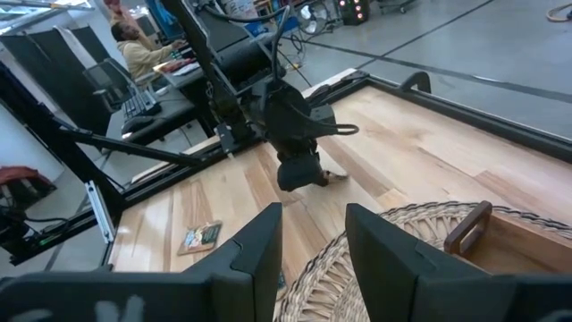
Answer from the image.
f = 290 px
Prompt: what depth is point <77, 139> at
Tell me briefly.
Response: Measured from the camera, point <77, 139> is 62.9 centimetres away.

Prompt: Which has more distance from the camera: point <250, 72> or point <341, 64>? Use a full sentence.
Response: From the camera's viewpoint, the farther of point <341, 64> and point <250, 72> is point <341, 64>.

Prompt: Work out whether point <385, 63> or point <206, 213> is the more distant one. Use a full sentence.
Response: Of point <385, 63> and point <206, 213>, the one with the larger depth is point <385, 63>.

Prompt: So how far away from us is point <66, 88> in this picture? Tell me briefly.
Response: Judging by eye, point <66, 88> is 328.0 centimetres from the camera.

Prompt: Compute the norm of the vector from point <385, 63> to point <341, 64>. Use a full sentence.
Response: Point <341, 64> lies at a distance from point <385, 63> of about 56.8 centimetres.

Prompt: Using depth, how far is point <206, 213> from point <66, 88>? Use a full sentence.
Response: The real-world distance between point <206, 213> and point <66, 88> is approximately 370.6 centimetres.

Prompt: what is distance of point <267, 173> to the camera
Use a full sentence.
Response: The distance from the camera to point <267, 173> comes out to 62.2 centimetres.

